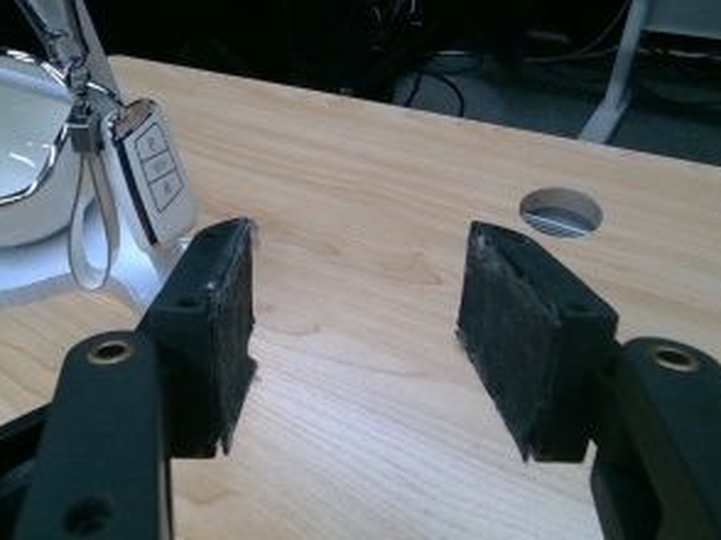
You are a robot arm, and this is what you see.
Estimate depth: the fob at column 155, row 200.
Approximately 247mm.

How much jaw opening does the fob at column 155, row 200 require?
Approximately 34mm.

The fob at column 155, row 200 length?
Approximately 64mm.

